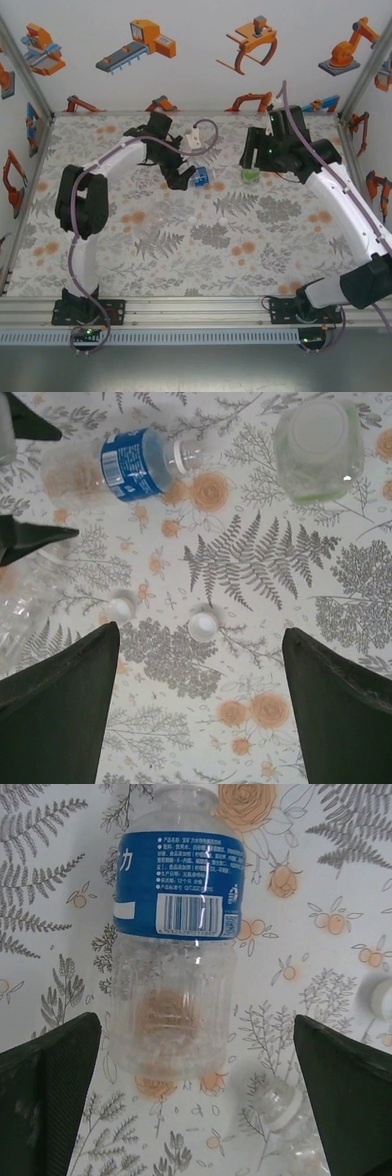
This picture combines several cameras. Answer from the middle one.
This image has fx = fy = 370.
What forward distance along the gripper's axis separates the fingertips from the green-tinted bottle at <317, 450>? ~0.104 m.
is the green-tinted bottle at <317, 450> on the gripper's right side Yes.
